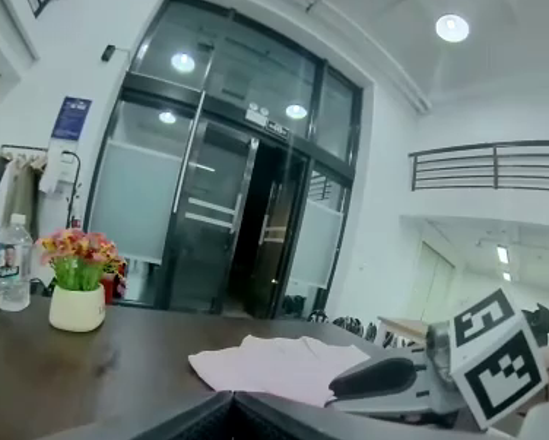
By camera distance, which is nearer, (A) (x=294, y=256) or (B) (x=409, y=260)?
(A) (x=294, y=256)

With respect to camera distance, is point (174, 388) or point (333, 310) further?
point (333, 310)

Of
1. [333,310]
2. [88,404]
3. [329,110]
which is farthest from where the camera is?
[329,110]

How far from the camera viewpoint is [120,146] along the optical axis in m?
2.118

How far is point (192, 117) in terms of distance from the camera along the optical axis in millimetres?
2562

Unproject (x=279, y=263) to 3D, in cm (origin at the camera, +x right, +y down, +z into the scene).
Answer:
(8.2, 60.4, 308.2)

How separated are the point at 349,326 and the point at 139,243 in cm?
298.0

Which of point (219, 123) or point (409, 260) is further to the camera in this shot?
point (409, 260)

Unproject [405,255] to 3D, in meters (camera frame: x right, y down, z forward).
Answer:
(2.612, 0.573, 4.234)

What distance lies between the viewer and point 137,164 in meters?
2.208

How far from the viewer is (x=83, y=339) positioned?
0.806 ft

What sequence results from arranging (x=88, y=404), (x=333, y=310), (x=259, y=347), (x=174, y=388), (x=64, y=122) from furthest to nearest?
1. (x=333, y=310)
2. (x=64, y=122)
3. (x=259, y=347)
4. (x=174, y=388)
5. (x=88, y=404)

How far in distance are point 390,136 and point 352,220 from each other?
5.966 ft

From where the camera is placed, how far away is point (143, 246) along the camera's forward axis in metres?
2.176

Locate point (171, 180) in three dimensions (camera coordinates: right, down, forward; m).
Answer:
(-1.138, -0.493, 2.389)

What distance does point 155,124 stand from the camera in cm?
234.9

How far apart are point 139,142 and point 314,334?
8.551 ft

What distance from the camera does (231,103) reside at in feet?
8.898

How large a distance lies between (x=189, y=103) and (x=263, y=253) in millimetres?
2283

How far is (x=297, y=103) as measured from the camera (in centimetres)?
345.1

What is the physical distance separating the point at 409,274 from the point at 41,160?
586.6cm

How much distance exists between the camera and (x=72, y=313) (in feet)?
0.853

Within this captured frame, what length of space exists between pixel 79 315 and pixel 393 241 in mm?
4494
